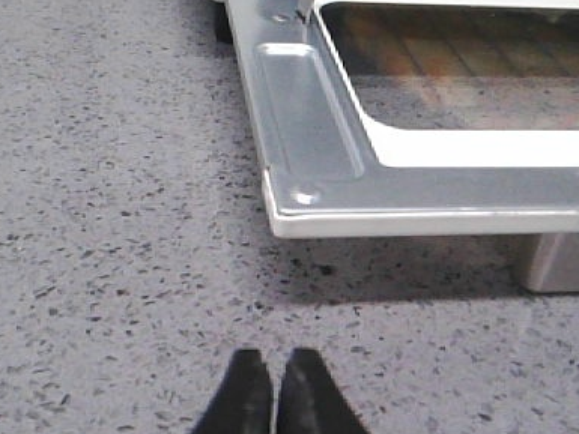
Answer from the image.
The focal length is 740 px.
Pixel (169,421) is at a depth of 0.163 metres.
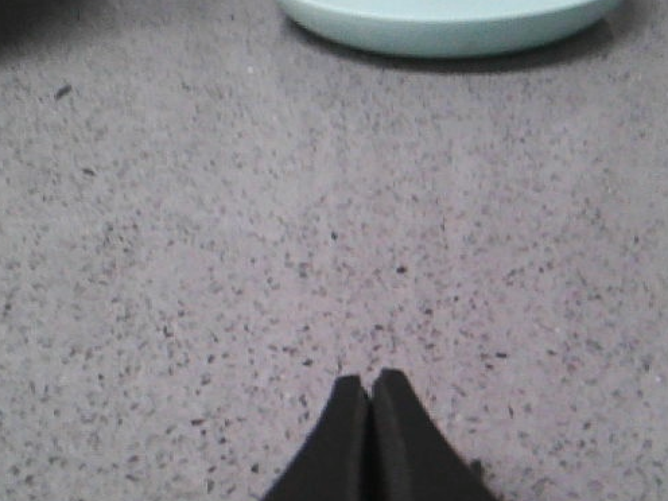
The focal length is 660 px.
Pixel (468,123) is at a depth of 0.264 metres.
